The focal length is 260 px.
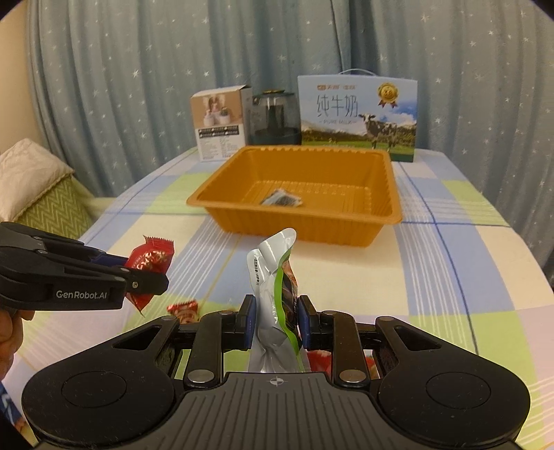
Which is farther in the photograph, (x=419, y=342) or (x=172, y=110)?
(x=172, y=110)

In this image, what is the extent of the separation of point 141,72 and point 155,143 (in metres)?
0.308

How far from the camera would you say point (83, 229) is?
908mm

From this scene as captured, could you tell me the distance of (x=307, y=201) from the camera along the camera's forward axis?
42.4cm

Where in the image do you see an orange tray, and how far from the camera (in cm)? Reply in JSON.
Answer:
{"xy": [387, 207], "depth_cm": 29.8}

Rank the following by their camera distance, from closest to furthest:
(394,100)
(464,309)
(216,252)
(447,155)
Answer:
(464,309)
(216,252)
(394,100)
(447,155)

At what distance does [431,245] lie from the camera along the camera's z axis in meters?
0.312

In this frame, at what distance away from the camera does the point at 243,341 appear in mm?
90

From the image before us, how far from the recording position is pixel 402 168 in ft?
1.723

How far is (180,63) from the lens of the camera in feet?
2.276

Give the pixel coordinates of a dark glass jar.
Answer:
[273,119]

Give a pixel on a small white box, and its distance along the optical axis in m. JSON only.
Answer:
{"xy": [219, 125], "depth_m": 0.594}

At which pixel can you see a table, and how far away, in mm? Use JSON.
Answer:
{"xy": [450, 262], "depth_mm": 279}

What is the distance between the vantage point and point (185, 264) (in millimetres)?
328

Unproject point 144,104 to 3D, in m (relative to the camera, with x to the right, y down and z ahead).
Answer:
(-0.509, -0.516, 0.796)

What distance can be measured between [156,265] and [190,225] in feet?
0.721

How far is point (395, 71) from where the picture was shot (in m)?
0.568

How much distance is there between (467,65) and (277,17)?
616 mm

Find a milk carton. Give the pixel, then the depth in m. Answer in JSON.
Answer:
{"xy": [358, 119], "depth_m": 0.523}

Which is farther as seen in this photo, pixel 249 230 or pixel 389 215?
pixel 249 230

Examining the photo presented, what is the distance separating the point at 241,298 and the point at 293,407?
9.28 inches

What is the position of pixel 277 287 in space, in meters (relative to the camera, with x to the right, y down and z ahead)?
(0.000, 0.024, 0.128)
